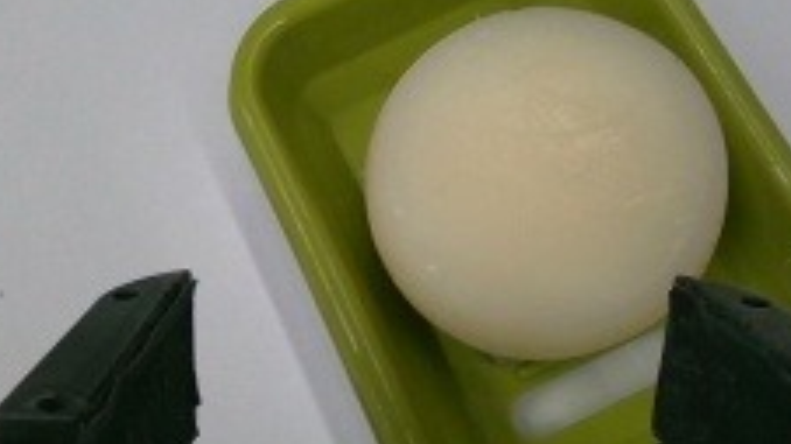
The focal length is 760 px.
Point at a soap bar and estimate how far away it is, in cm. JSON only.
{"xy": [547, 176], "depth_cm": 13.2}
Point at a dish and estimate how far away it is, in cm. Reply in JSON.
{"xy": [313, 71], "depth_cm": 17.1}
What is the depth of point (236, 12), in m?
0.200
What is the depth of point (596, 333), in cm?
13.5
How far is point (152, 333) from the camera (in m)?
0.084
